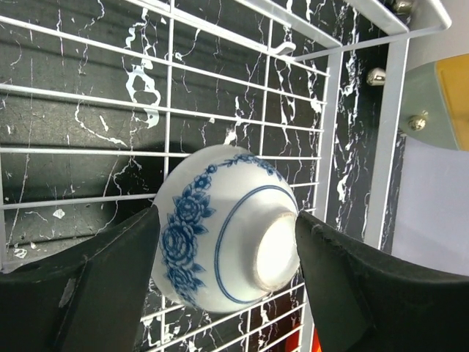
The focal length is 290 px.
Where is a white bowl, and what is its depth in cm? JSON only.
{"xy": [227, 253], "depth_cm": 15.2}
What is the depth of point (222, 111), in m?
0.25
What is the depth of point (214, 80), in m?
0.24
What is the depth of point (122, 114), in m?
0.20
